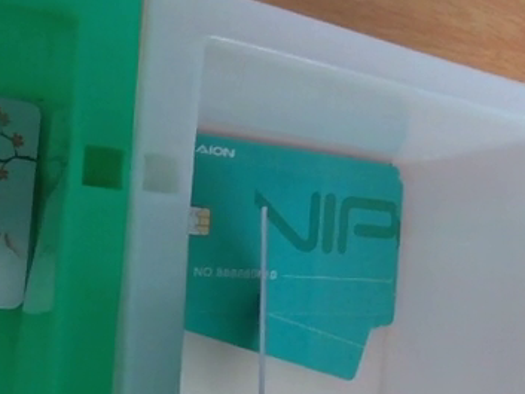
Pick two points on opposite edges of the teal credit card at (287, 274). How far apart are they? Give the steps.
Actual size ≈ 6.9 cm
Edges: (275, 357), (306, 150)
Apparent size = sqrt((306 - 275)^2 + (357 - 150)^2) = 209 px
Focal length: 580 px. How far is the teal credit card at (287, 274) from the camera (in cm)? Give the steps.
Distance from the camera = focal length * actual size / apparent size = 580 * 6.9 / 209 = 19.1 cm
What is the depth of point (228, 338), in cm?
18.4
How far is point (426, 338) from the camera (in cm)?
19.6
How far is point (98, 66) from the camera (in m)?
0.100
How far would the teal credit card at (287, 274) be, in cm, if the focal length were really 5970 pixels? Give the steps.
Distance from the camera = focal length * actual size / apparent size = 5970 * 6.9 / 209 = 197.1 cm
